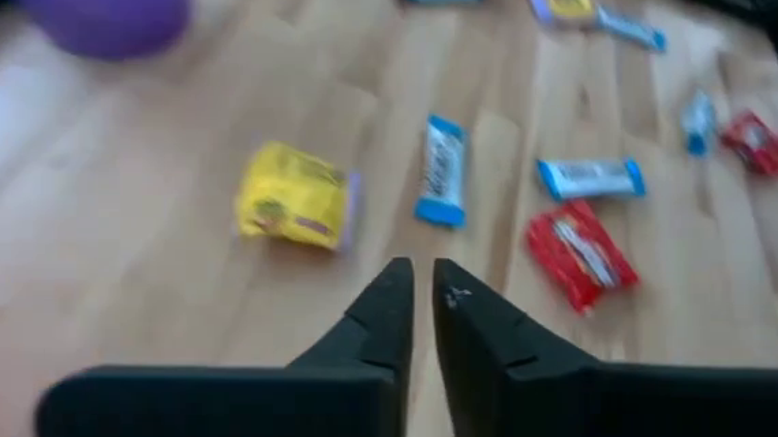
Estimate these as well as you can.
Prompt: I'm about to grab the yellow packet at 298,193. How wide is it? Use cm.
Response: 7.3 centimetres.

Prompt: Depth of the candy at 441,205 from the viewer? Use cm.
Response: 30.8 centimetres.

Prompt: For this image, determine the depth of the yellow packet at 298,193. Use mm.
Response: 277 millimetres.

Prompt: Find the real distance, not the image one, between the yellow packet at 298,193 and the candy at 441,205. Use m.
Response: 0.099 metres.

